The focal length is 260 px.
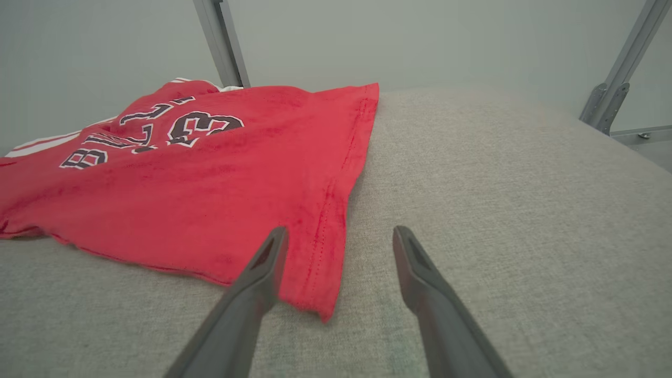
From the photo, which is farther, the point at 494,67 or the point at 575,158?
the point at 494,67

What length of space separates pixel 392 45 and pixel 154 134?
565mm

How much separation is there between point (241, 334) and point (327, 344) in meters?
0.068

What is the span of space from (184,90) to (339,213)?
279 millimetres

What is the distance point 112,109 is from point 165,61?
20.0 cm

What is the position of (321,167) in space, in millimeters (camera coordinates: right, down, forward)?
(-11, -32, 198)

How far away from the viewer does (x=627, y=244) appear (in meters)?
0.148

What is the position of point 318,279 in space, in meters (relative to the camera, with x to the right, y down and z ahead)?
(-0.009, 0.036, 0.134)

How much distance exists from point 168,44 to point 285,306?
68.1cm

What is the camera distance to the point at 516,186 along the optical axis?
19.0 centimetres

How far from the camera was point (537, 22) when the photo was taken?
58.9 cm

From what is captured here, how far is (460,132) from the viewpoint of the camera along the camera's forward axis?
252mm

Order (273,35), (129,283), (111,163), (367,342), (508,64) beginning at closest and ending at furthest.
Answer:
1. (367,342)
2. (129,283)
3. (111,163)
4. (273,35)
5. (508,64)

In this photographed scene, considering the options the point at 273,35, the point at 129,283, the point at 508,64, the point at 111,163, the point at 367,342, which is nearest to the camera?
the point at 367,342

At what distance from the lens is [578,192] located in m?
0.184

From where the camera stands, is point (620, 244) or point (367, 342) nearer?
point (367, 342)

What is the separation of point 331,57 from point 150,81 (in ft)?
1.406

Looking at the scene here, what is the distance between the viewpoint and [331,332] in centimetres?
12.3

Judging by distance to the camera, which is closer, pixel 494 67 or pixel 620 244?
pixel 620 244

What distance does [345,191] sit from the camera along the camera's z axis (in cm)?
17.3

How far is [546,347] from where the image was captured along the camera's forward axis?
4.39 inches

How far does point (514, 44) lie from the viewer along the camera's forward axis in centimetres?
62.0

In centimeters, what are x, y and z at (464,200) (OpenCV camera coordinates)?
(9.0, -0.7, 18.1)
